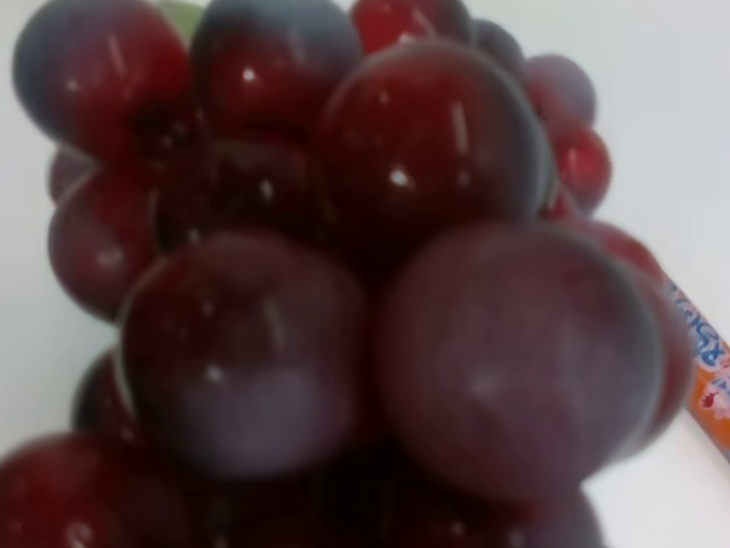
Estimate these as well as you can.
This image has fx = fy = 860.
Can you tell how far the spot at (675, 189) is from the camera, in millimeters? 372 millimeters
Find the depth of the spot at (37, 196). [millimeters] 317 millimeters
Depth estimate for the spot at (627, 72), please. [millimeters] 391 millimeters
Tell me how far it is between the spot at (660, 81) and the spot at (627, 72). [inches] 0.6 inches
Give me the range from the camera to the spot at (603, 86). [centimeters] 38.5 centimeters
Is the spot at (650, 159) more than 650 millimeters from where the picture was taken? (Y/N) N
